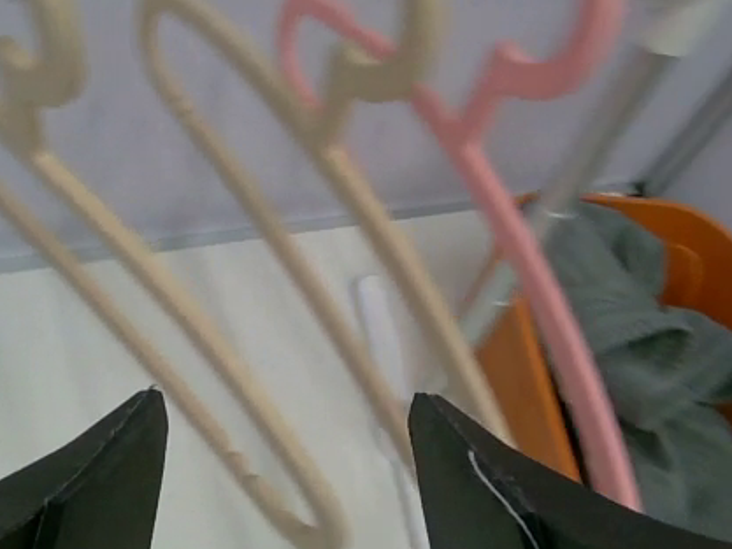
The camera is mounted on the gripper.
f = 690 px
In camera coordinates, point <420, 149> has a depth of 32in.
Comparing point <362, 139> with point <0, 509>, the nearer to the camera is point <0, 509>.
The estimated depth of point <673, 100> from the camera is 36in.
